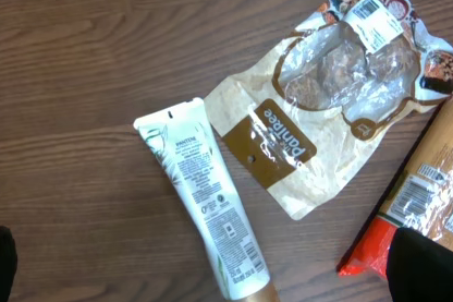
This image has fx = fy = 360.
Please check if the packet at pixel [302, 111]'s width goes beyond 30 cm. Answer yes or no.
No.
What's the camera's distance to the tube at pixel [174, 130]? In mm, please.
346 mm.
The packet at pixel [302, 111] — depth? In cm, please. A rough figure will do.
34 cm.
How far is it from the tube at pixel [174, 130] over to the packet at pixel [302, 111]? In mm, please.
123 mm.
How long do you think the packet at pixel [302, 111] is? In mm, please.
218 mm.
